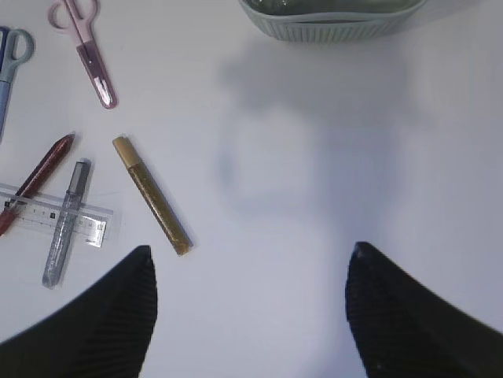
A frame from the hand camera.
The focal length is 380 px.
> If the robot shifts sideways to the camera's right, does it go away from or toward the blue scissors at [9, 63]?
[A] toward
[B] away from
B
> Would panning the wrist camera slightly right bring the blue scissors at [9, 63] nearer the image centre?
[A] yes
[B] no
B
